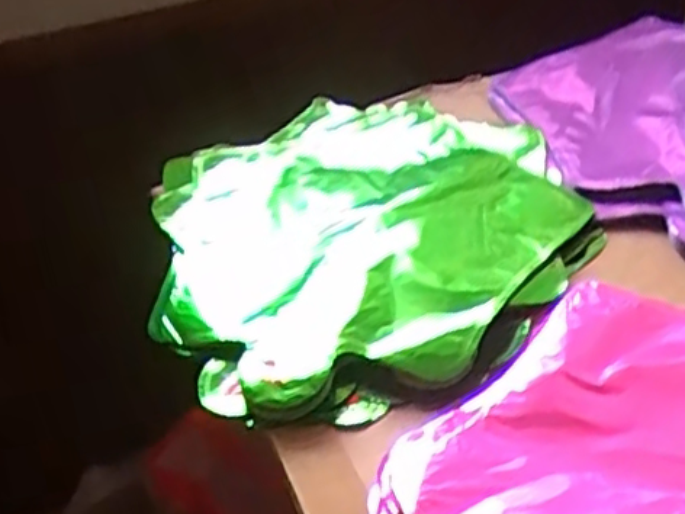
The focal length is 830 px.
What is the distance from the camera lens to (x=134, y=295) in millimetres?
651

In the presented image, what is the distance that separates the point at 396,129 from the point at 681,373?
29.6 cm

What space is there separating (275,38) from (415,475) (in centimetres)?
25.9

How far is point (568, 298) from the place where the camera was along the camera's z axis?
424 millimetres

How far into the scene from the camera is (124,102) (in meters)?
0.401

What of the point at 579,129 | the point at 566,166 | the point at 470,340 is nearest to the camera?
the point at 470,340

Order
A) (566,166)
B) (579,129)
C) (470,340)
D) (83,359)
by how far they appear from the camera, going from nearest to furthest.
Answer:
(470,340), (566,166), (579,129), (83,359)

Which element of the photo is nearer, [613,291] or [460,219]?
[613,291]

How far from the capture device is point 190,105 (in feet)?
1.486

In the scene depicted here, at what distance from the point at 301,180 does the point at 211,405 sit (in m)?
0.189

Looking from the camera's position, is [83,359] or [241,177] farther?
[83,359]

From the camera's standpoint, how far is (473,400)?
37.9 centimetres

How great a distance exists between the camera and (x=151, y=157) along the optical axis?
0.514 meters

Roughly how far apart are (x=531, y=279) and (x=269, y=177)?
7.27 inches

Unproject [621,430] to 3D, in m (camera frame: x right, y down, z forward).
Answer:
(0.120, 0.075, 0.356)

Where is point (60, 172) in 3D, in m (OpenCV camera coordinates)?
(-0.161, -0.049, 0.480)

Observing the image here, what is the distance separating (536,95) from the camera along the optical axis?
632mm

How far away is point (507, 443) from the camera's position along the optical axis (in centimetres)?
35.2

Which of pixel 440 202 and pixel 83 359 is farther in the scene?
pixel 83 359

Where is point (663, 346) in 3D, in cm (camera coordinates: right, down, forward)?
(15.1, 4.2, 39.0)

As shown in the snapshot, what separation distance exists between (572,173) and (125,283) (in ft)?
1.110

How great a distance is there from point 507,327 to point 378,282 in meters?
0.071

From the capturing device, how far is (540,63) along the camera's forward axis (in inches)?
26.45
